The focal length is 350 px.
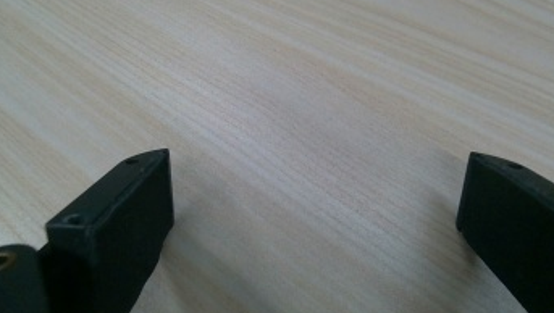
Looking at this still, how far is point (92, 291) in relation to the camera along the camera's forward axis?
0.192ft

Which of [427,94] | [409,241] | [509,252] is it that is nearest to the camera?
[509,252]

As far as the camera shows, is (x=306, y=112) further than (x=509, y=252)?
Yes

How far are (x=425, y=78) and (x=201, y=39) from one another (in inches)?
3.40

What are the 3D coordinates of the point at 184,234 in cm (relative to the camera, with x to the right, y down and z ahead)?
(-2.7, 2.3, 10.3)

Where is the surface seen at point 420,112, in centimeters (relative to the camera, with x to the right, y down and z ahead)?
(5.0, -1.5, 12.0)

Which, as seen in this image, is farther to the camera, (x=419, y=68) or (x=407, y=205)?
(x=419, y=68)

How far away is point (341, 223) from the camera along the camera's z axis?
0.341 feet

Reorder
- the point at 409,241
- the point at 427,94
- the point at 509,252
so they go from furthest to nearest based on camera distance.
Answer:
the point at 427,94 > the point at 409,241 > the point at 509,252

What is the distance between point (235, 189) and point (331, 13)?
84 millimetres

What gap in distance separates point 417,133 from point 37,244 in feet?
0.395

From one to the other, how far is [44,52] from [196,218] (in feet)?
0.305

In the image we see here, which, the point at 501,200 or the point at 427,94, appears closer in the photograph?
the point at 501,200

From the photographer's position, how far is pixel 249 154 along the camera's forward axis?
0.114 metres

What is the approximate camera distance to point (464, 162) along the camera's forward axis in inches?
4.41

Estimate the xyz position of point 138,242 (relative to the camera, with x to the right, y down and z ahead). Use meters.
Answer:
(-0.028, 0.017, 0.071)

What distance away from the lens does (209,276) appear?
0.322 ft

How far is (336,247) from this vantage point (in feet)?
0.331

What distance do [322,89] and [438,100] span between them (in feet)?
0.135

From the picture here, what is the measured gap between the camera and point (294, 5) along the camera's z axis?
14.4 cm

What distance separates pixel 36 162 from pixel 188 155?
0.049 m

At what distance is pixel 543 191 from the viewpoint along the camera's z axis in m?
0.066

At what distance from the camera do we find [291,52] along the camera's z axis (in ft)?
0.434
